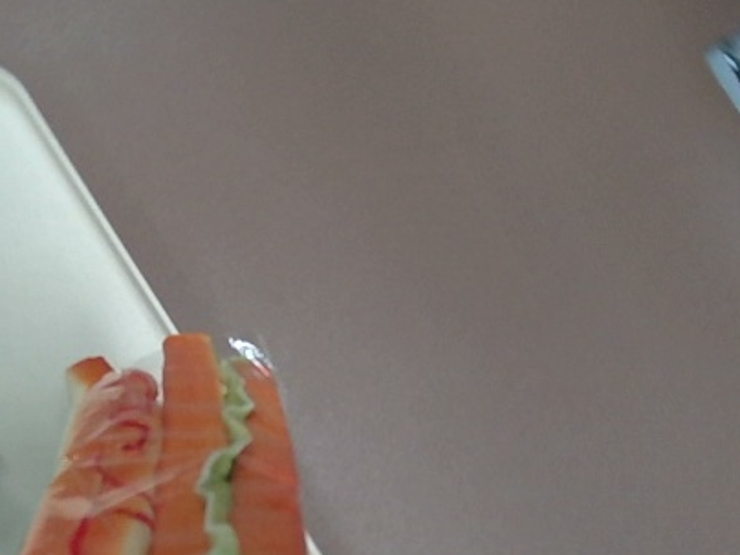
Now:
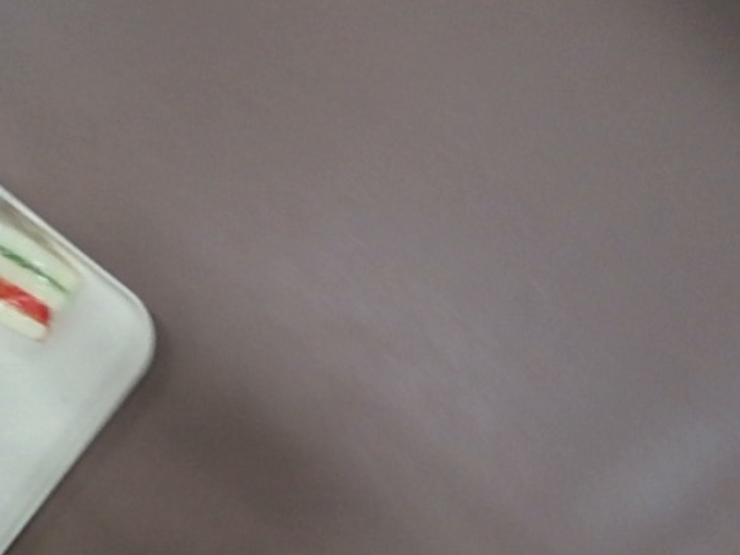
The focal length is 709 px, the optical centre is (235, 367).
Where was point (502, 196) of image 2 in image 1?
out of view
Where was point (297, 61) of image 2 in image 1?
[611, 431]
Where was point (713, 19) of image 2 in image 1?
out of view
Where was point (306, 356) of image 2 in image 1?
out of view
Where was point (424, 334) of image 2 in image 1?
out of view
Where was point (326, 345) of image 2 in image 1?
out of view
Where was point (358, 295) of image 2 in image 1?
out of view
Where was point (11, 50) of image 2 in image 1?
[312, 295]
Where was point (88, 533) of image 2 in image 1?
out of view
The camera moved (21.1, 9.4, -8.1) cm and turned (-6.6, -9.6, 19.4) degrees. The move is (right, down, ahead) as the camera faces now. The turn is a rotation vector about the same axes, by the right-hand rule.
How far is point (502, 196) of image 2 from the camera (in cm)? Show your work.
Same point in image 1: out of view, so can't triangulate
Depth ≈ 40.0 cm
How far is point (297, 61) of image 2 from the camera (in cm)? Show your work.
Same point in image 1: (611, 431)
Lens distortion: small
With the camera's turn undone = (611, 431) rotated by (6.6, 9.6, -19.4) degrees = (767, 187)
Parallax in x = 767 - 297 = 470 px
Pixels from centre = 767 - 235 = 532 px
Depth = (focal length * move right - pixels from centre * move ahead) / parallax = (709 * 21.1 - 532 * (-8.1)) / 470 = (14959.9 - (-4309.2)) / 470 = 19269.1 / 470 = 41.0 cm
